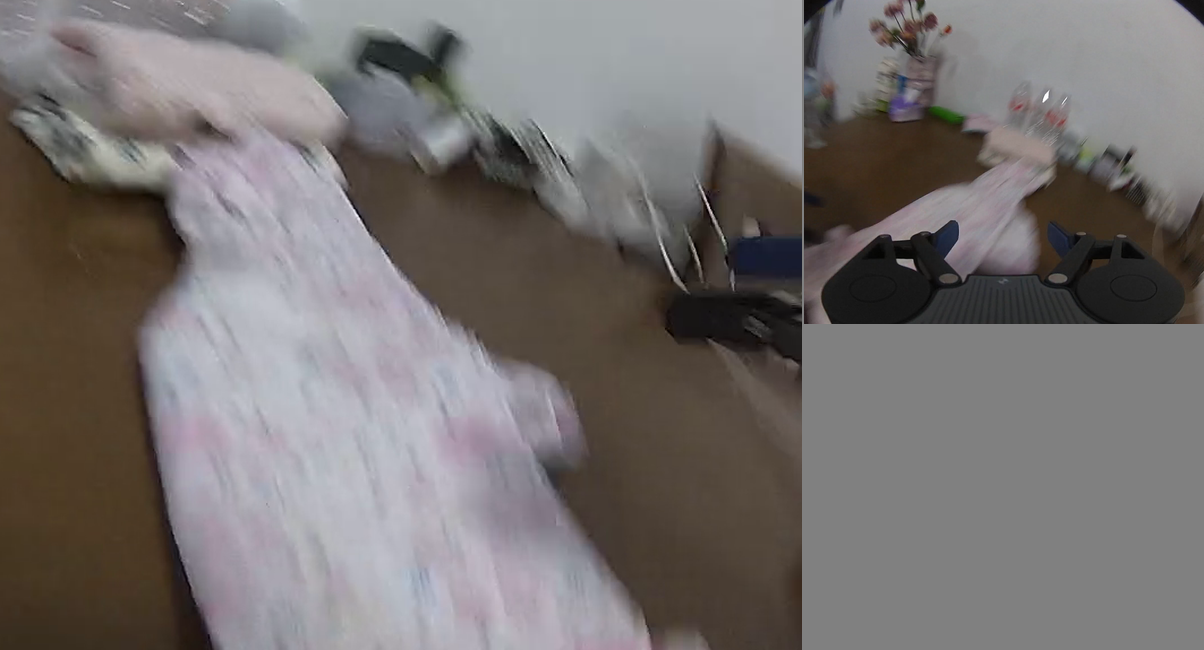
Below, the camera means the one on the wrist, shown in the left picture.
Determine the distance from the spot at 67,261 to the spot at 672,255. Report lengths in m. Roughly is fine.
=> About 0.78 metres.
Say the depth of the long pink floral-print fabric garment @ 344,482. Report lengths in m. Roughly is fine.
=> About 0.32 metres.
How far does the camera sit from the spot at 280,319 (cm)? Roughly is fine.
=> About 39 centimetres.
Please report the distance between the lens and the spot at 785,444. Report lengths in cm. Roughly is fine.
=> About 64 centimetres.
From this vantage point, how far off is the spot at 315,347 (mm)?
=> About 380 millimetres.
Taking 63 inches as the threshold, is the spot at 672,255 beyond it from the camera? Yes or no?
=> No.
